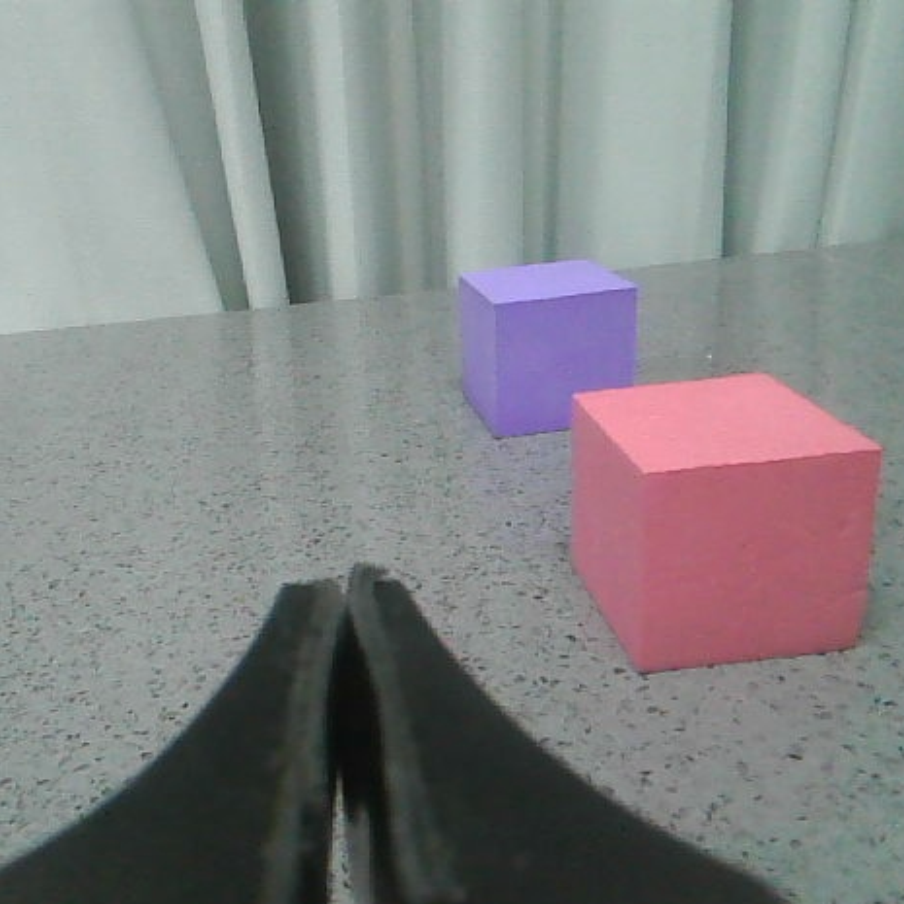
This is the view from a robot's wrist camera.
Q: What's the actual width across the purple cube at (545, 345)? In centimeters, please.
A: 8.0
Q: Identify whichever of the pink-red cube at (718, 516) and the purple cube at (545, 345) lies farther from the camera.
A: purple cube
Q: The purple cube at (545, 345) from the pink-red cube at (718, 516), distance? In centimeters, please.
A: 16.6
